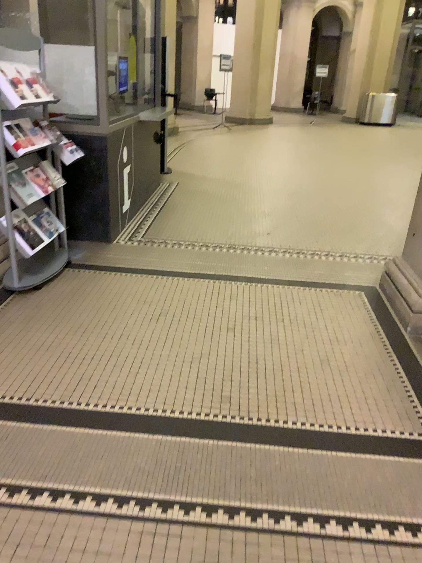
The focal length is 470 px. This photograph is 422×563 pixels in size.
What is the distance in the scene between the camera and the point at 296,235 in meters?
4.56

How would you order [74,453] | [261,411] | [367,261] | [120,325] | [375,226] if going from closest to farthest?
[74,453] → [261,411] → [120,325] → [367,261] → [375,226]

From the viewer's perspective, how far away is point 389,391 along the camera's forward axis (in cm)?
237

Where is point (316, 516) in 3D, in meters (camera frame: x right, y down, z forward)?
(0.38, 0.86, 1.66)

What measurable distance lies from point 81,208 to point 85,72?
1092 millimetres

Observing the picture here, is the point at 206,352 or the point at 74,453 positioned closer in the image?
the point at 74,453

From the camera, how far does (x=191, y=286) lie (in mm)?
3395

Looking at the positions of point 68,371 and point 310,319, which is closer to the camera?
point 68,371

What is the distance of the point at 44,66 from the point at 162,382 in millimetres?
2470

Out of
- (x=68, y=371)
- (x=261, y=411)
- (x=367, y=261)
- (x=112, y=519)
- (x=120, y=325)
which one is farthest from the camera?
(x=367, y=261)

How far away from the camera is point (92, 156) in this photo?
393 cm

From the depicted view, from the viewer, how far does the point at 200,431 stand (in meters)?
2.05

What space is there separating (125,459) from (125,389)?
1.50 ft

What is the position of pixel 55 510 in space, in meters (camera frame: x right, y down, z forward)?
(-0.55, 0.83, 1.64)

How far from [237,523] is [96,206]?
3.05 meters

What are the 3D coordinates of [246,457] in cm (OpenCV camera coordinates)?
(15, 75, 193)

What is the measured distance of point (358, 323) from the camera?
3.03m

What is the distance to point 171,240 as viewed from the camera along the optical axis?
431cm

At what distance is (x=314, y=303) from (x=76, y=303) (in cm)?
161

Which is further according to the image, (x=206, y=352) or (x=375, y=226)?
(x=375, y=226)

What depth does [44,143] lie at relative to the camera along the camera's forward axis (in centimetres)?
308

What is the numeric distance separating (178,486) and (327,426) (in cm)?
74

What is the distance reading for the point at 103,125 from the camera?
3832 mm
